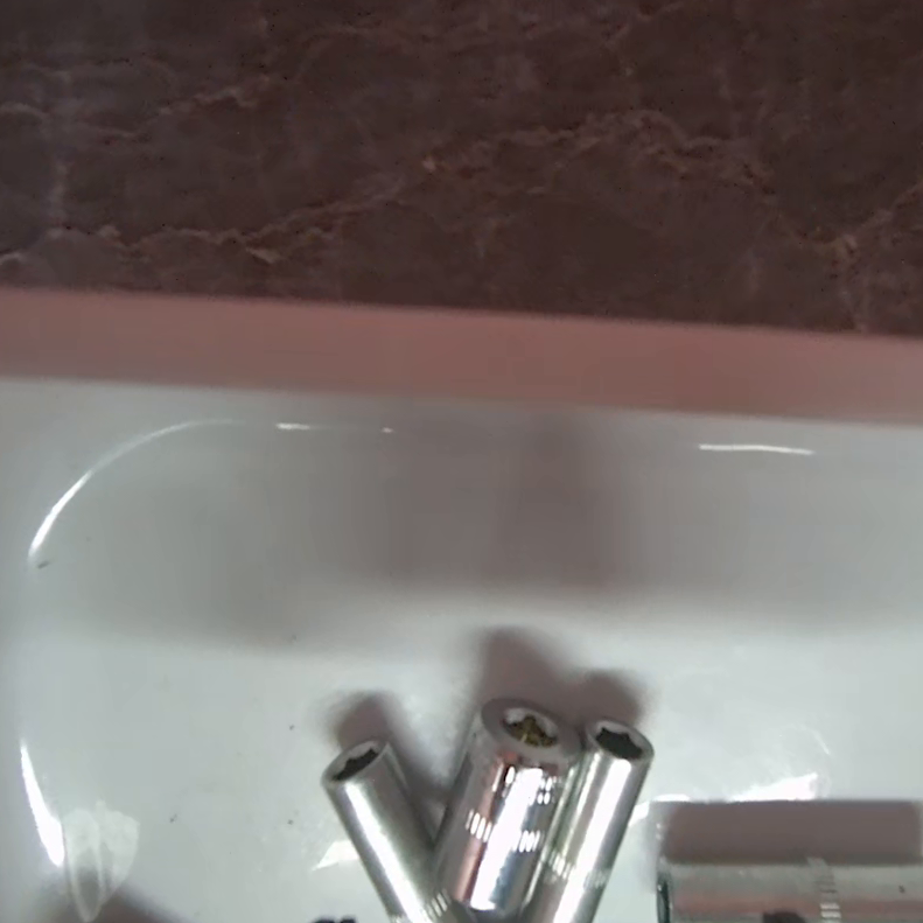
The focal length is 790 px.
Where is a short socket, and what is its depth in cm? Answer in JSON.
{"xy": [519, 752], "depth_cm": 12.1}
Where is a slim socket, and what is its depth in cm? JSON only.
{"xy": [364, 781], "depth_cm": 12.5}
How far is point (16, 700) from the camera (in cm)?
12.3
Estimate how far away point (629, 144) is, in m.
0.113
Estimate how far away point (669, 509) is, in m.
0.123
